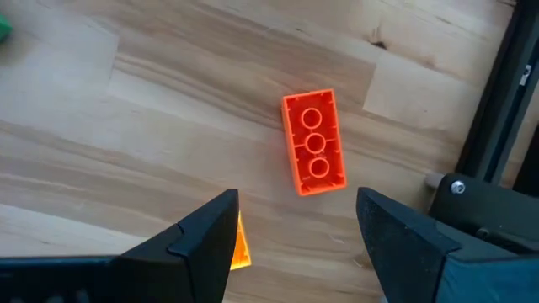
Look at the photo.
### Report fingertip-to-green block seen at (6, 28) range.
7.9 inches

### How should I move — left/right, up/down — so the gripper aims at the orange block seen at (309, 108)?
right: 0.5 inches, up: 0.8 inches

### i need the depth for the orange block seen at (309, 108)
6.8 inches

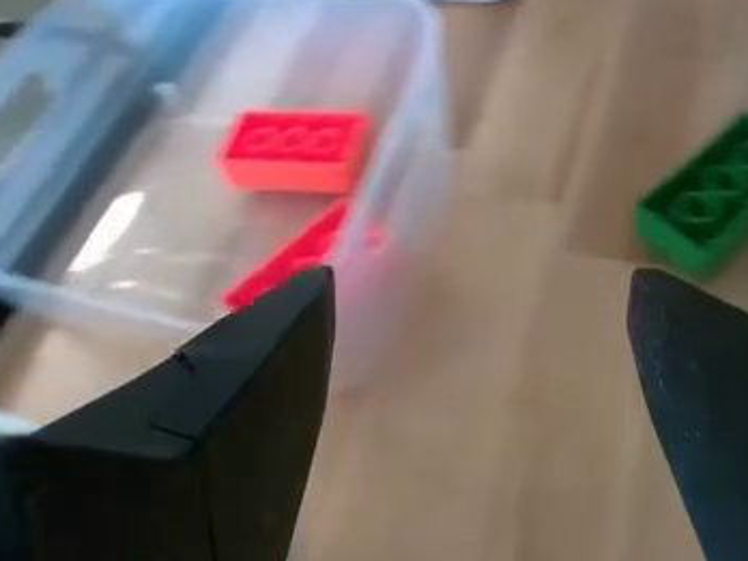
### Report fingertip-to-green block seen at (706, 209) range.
6.6 inches

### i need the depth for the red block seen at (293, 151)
12.1 inches

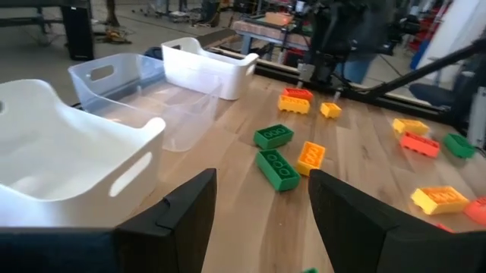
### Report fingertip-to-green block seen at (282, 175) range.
8.6 inches

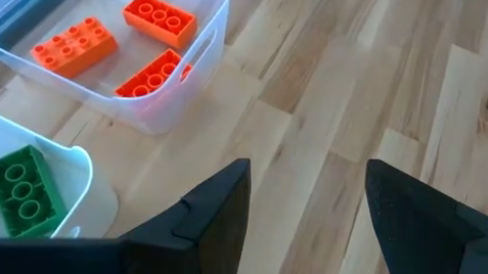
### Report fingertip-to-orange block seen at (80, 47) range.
11.3 inches

